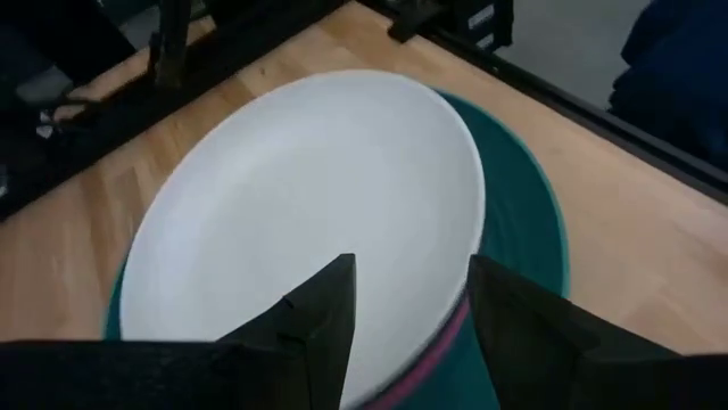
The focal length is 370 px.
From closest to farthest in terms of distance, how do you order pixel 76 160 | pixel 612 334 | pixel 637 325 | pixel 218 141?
pixel 612 334, pixel 637 325, pixel 218 141, pixel 76 160

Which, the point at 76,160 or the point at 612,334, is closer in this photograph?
the point at 612,334

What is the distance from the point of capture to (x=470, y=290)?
99mm

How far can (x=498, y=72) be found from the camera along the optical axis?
11.40 inches

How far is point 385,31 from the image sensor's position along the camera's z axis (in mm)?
366

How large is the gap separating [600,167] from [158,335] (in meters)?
0.27

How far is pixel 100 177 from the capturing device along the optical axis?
14.20 inches

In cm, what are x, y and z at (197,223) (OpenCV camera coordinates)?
(-10.6, 0.9, 23.0)

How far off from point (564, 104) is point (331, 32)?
9.90 inches

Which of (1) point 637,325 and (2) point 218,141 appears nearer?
(1) point 637,325

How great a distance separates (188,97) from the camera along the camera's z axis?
38.3cm

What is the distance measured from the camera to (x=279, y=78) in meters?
0.37

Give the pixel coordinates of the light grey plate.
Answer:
(307, 195)

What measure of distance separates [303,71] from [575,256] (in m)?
0.29

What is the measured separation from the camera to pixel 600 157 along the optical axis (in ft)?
0.74

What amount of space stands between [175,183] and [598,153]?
0.873ft

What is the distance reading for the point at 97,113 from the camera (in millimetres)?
383

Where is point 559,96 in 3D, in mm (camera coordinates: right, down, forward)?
(136, -80, 260)
